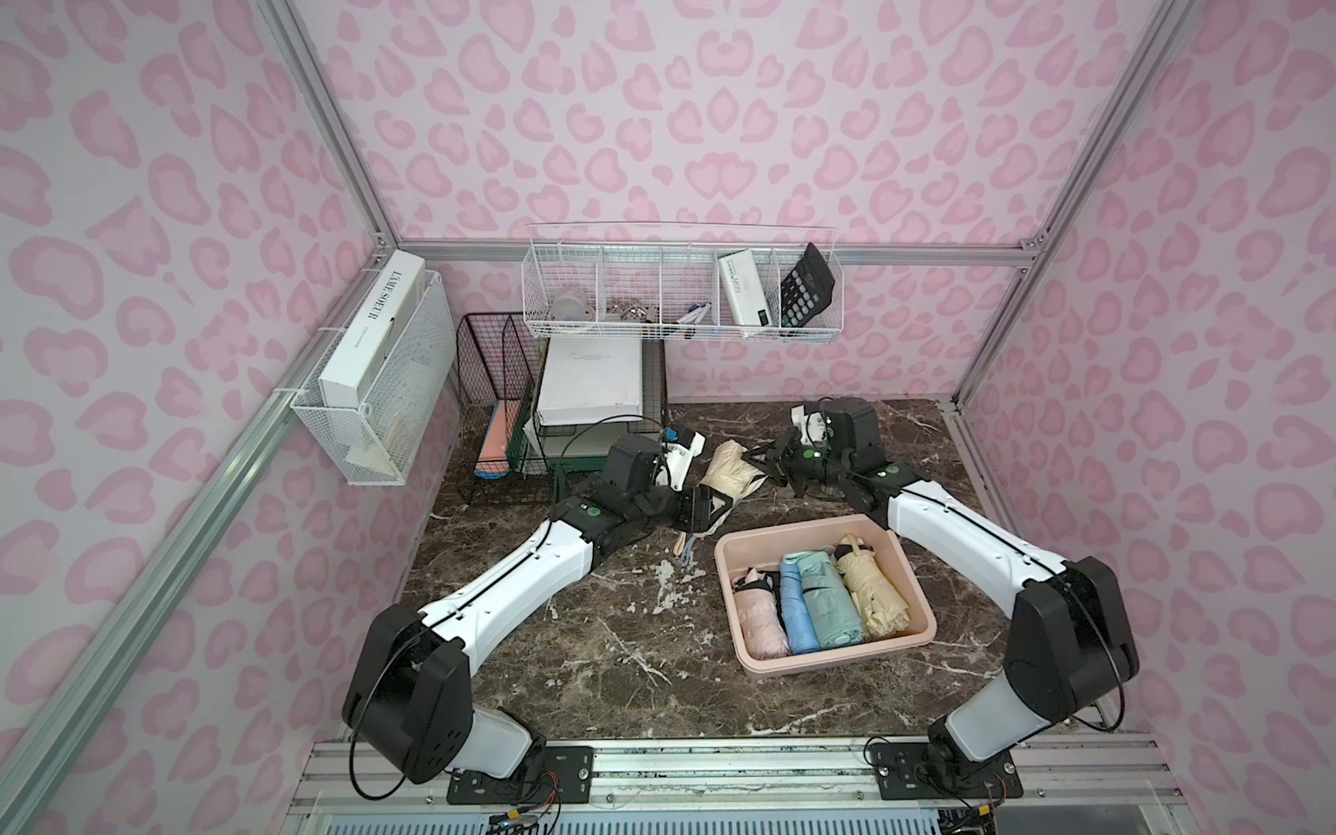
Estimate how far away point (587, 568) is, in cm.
58.4
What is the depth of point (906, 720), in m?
0.80
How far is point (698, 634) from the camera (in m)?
0.88
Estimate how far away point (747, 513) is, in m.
1.04
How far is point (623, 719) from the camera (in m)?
0.80
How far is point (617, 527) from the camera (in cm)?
61.3
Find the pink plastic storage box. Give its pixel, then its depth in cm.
(811, 591), 82.4 cm
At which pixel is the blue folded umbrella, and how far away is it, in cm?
(802, 638), 79.3 cm
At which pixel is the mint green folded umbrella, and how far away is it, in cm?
(834, 619), 76.8 cm
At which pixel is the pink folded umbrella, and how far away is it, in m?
(765, 625), 0.816 m
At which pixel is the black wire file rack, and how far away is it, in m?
(516, 439), 1.076 m
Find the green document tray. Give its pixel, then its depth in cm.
(569, 448), 69.6 cm
